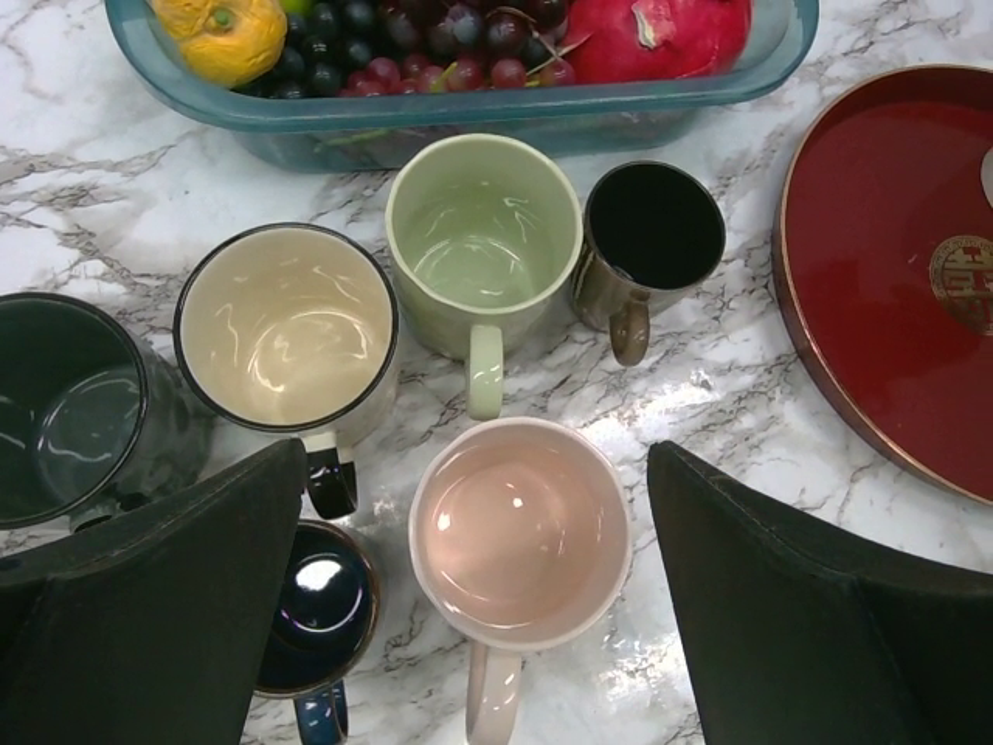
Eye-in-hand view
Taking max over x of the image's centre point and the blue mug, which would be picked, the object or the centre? the centre
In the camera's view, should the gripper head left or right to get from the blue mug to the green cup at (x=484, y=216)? right
